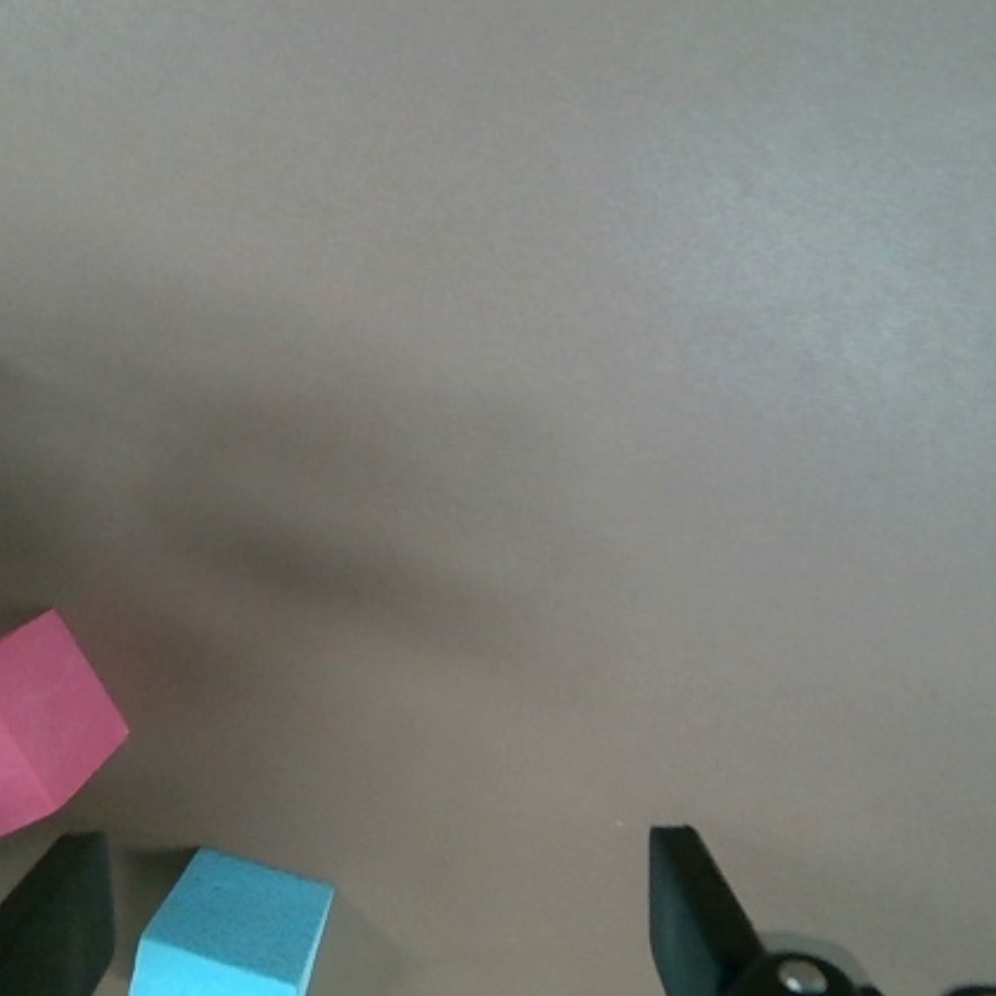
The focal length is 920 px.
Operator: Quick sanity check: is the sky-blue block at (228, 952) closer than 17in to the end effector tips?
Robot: yes
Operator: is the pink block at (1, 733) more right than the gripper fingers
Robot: no
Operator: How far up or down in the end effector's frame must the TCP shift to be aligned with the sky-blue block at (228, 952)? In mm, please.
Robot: Go 117mm down.
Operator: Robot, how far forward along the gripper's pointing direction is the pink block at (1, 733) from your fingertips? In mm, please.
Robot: It's 143mm.
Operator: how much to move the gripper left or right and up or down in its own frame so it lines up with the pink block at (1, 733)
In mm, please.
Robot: Go 137mm left and 34mm down.
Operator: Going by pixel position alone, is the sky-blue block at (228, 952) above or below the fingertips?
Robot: The sky-blue block at (228, 952) appears below the fingertips in the image.
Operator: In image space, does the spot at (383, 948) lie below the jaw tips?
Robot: Yes.
